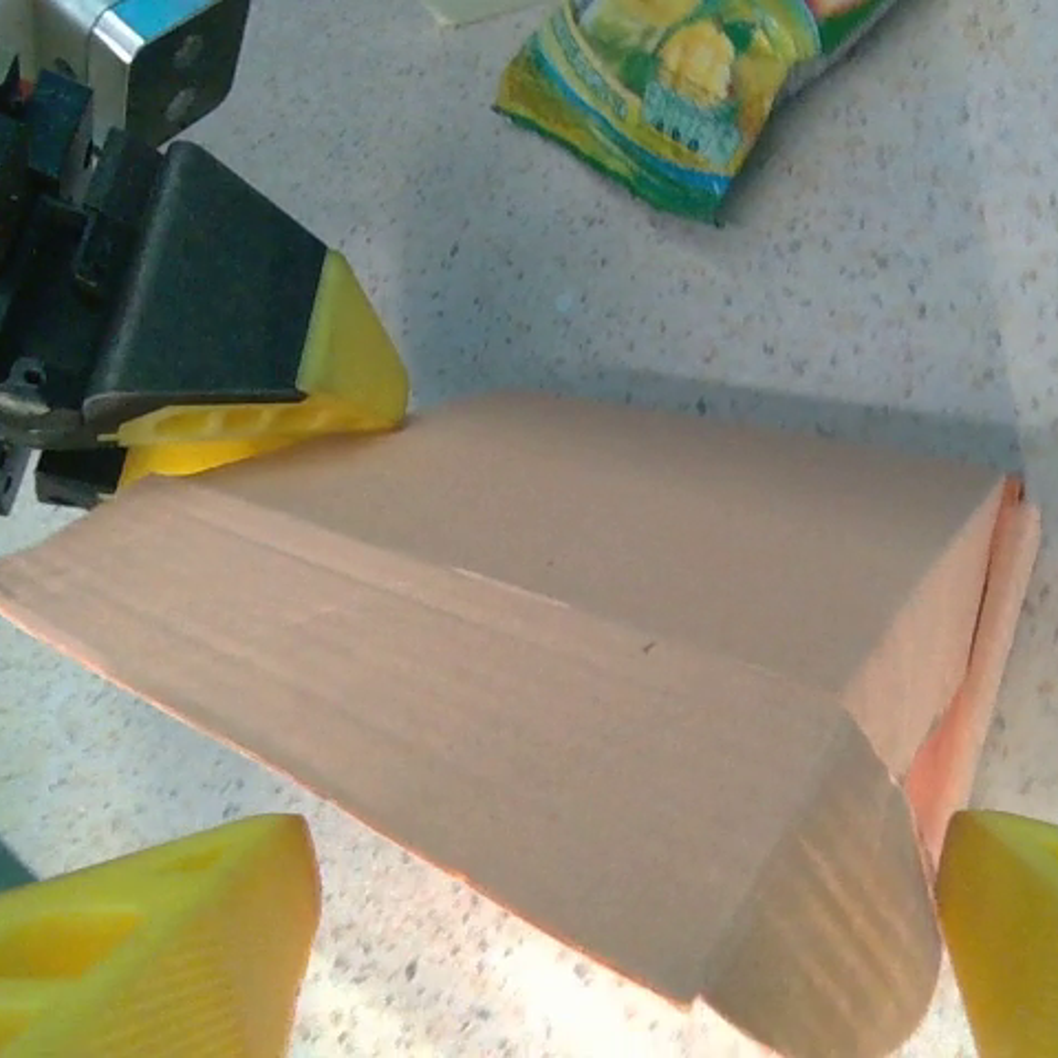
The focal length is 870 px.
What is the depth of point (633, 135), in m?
0.28
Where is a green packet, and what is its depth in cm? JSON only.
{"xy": [662, 89], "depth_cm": 26.4}
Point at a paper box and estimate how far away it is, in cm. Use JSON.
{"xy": [633, 662], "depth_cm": 10.8}
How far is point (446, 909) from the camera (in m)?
0.26
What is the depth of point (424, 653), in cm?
11.5
